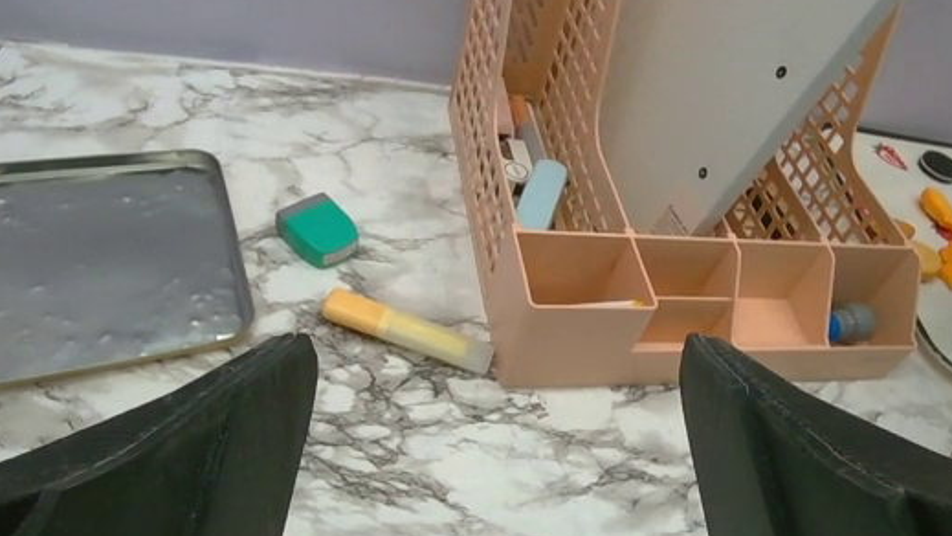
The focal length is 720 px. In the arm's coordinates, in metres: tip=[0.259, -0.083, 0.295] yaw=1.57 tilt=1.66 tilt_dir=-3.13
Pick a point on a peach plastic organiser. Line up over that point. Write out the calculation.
Peach plastic organiser: at (562, 327)
Going straight down, the gripper lands: below the image
Gap right in the image ~ 0.079 m
Gap up in the image ~ 0.195 m
Image right, in the arm's axes = (cos(yaw), sin(yaw)) = (cos(1.57), sin(1.57)) = (0.001, 1.000)
Image up, in the arm's axes = (-sin(yaw), cos(yaw)) = (-1.000, 0.001)
Move = gap right * image right + gap up * image up = 0.079 * (0.001, 1.000) + 0.195 * (-1.000, 0.001) = (-0.195, 0.079) m
New position = tip + move = (0.259, -0.083) + (-0.195, 0.079) = (0.064, -0.004) m
Distance to move = sqrt((-0.195)**2 + 0.079**2) = 0.210 m
Lined up already (within 0.02 m)? 0.210 >= 0.02, so no
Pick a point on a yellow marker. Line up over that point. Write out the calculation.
Yellow marker: at (349, 309)
Going straight down, the gripper lands: below the image
Gap right in the image ~ -0.053 m
Gap up in the image ~ 0.226 m
Image right, in the arm's axes = (cos(yaw), sin(yaw)) = (cos(1.57), sin(1.57)) = (0.001, 1.000)
Image up, in the arm's axes = (-sin(yaw), cos(yaw)) = (-1.000, 0.001)
Move = gap right * image right + gap up * image up = -0.053 * (0.001, 1.000) + 0.226 * (-1.000, 0.001) = (-0.226, -0.053) m
New position = tip + move = (0.259, -0.083) + (-0.226, -0.053) = (0.033, -0.136) m
Distance to move = sqrt((-0.226)**2 + (-0.053)**2) = 0.232 m
Lined up already (within 0.02 m)? 0.232 >= 0.02, so no
